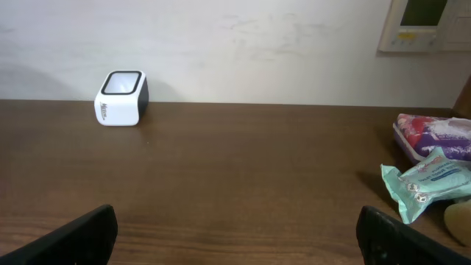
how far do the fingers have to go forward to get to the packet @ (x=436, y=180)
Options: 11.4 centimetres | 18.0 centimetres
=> 18.0 centimetres
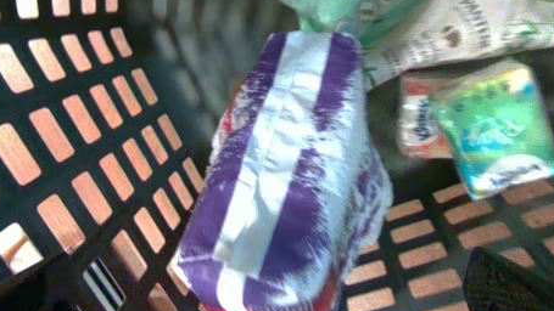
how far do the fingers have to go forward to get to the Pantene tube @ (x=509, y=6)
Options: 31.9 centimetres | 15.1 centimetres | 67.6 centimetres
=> 15.1 centimetres
